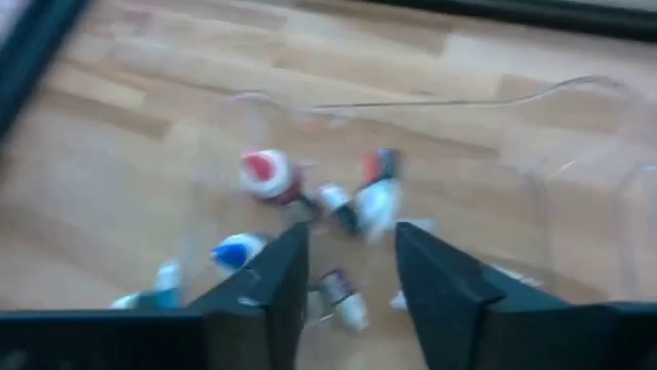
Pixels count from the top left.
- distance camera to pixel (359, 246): 11.3 inches
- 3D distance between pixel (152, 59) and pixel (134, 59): 1.0 inches
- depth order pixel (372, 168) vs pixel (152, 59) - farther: pixel (152, 59)
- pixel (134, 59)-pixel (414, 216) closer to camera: pixel (414, 216)
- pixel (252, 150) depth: 13.1 inches
